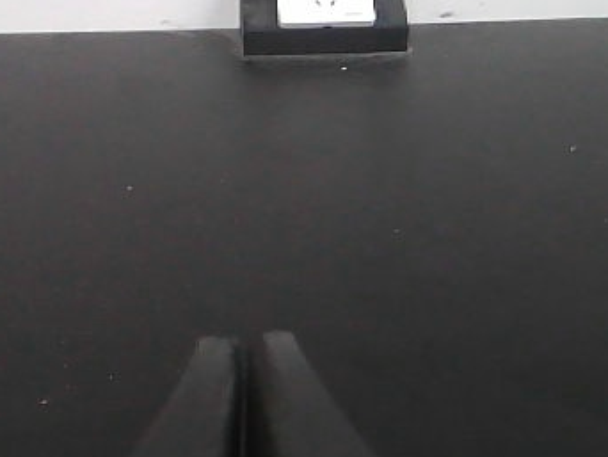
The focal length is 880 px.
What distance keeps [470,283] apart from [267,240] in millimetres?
110

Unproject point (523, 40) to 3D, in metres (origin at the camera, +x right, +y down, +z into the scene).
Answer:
(0.199, -0.172, 0.808)

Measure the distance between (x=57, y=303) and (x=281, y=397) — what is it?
0.347 m

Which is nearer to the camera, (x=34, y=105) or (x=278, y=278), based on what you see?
(x=278, y=278)

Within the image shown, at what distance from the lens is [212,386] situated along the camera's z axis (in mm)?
100

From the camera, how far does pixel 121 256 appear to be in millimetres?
464

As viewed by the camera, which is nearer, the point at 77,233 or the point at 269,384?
the point at 269,384

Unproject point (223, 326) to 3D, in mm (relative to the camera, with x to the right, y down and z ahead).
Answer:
(-38, 46, 412)

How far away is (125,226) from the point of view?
1.620ft

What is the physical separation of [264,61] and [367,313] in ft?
1.256

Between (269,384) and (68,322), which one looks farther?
(68,322)

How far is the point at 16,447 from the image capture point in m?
0.339

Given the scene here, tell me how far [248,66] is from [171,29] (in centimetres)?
14.0

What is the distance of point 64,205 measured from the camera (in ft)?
1.687

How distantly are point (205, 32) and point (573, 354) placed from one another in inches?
21.15

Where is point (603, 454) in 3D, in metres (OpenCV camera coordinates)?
(0.112, 0.084, 0.346)

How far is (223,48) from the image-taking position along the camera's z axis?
782mm

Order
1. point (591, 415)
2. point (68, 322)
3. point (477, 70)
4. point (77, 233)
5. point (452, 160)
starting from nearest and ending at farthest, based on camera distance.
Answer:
1. point (591, 415)
2. point (68, 322)
3. point (77, 233)
4. point (452, 160)
5. point (477, 70)

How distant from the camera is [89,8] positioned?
2.700ft

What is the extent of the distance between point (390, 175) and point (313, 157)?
0.177 ft

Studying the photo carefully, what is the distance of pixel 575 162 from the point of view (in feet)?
1.900

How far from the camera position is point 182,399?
0.313 feet

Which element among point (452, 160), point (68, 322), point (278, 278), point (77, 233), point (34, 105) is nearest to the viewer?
point (68, 322)
